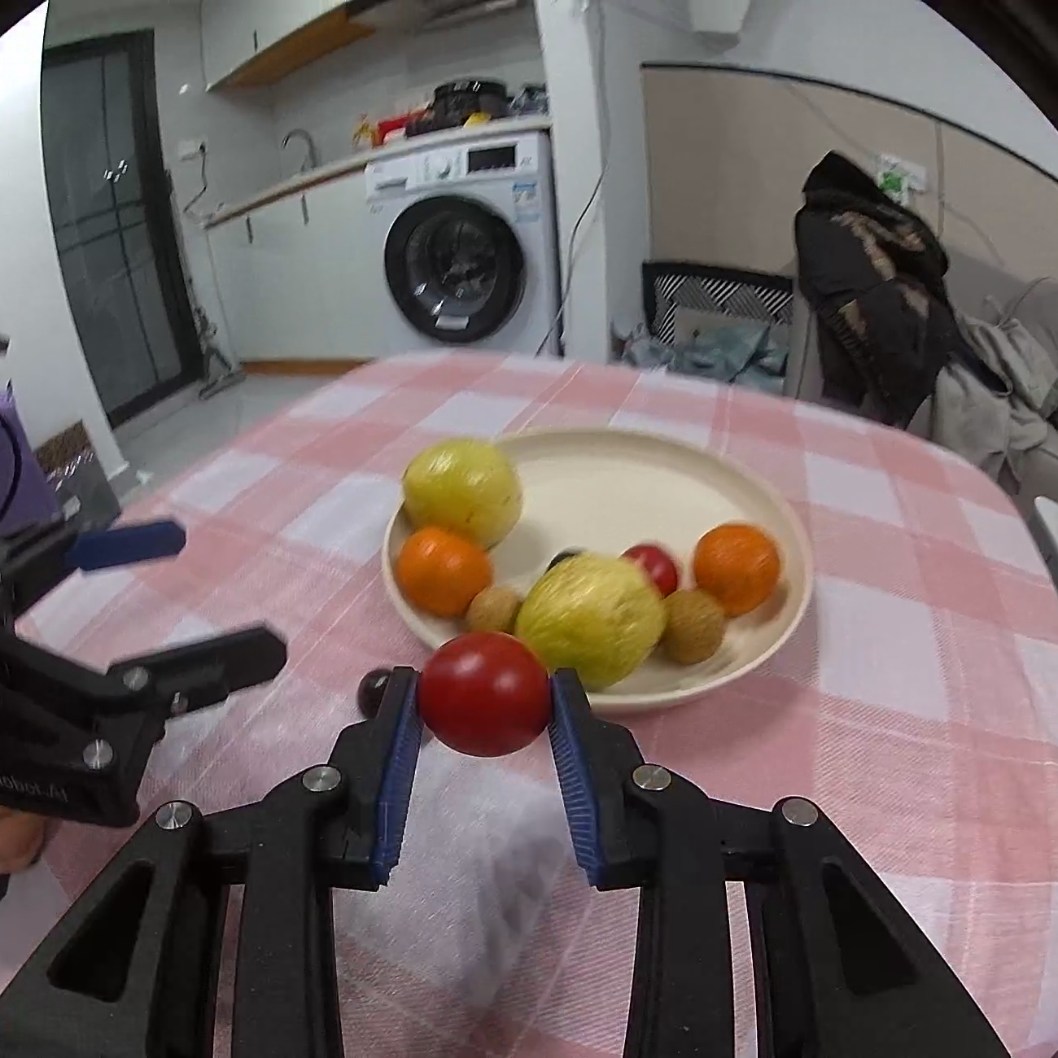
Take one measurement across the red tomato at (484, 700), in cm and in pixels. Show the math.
Physical size: about 3.0 cm
Edge pixels: (484, 632), (484, 756)
Apparent size = 756 - 632 = 124 px
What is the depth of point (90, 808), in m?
0.082
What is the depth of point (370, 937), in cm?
12.3
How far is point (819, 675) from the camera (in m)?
0.180
